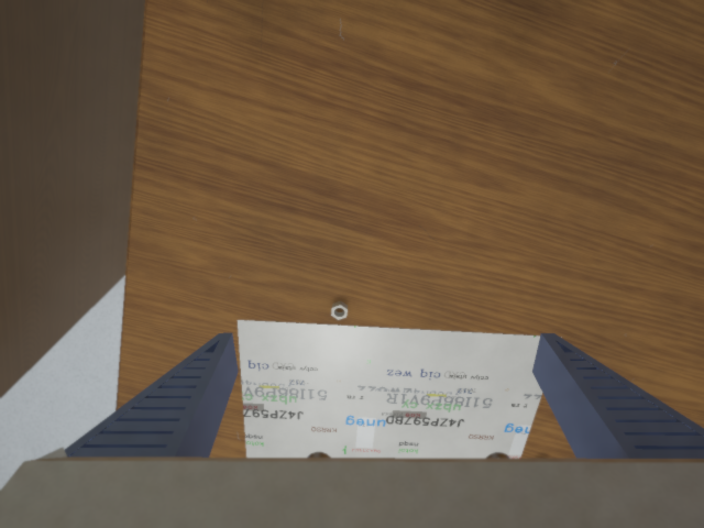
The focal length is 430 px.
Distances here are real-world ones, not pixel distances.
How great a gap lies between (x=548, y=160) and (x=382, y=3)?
115 millimetres

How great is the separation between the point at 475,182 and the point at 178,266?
0.179m

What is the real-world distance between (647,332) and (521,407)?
9.5cm

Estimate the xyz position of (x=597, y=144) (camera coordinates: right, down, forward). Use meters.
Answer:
(0.129, -0.063, 0.226)

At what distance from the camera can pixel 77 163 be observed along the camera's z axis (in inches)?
28.92

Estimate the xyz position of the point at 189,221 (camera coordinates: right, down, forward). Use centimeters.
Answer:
(-9.3, -2.4, 24.6)

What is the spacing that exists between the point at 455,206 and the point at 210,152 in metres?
0.136

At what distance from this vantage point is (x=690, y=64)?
0.685ft

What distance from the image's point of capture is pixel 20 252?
64.7 centimetres

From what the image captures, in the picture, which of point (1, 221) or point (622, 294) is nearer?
point (622, 294)

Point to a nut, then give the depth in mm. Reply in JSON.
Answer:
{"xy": [339, 315], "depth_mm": 270}

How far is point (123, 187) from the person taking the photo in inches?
36.82

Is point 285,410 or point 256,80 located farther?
point 285,410

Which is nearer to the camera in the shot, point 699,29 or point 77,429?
point 699,29

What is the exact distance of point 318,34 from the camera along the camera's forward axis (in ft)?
0.668

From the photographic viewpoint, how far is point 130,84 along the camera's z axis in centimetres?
84.2

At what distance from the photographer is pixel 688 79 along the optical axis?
212mm

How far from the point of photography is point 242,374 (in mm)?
296
